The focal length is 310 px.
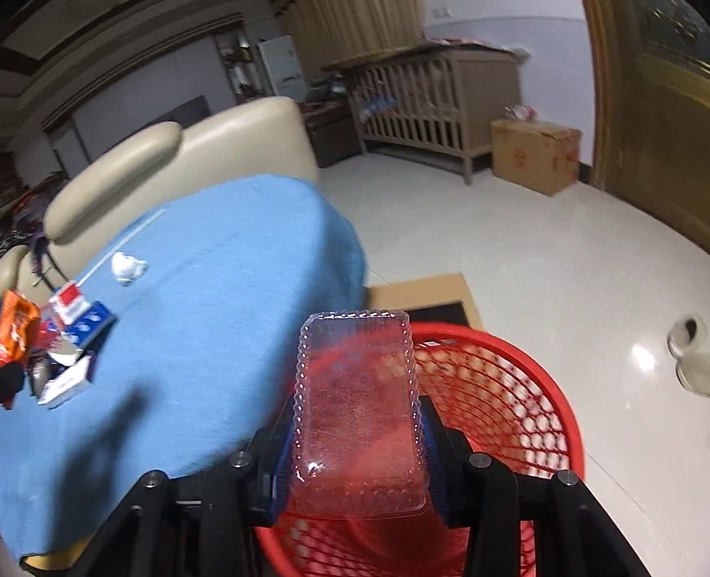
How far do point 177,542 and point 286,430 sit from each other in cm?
5.0

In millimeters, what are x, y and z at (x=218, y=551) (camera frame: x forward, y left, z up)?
(38, 27, -50)

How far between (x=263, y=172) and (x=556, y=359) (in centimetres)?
106.6

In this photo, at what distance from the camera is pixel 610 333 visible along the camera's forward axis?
0.768m

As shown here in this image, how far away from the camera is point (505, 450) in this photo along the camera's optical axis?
21.3 cm

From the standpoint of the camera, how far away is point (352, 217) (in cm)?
173.8

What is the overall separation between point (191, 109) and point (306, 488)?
199.25 inches

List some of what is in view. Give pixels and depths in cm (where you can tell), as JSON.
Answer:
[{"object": "red plastic lattice basket", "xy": [515, 397]}, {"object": "round blue-clothed table", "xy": [212, 288], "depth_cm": 30.4}]

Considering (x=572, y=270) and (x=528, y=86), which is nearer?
(x=572, y=270)

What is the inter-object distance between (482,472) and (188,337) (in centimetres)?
26.8

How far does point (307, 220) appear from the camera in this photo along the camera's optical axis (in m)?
0.367

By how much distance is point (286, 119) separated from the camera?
0.822m

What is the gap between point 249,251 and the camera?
0.345 m

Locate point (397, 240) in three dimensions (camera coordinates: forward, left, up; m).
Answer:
(1.446, -0.203, 0.232)

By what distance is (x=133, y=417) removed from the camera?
19.3 centimetres

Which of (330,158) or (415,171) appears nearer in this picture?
(415,171)

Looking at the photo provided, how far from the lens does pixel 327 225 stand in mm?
348

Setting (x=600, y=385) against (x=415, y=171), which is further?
(x=415, y=171)
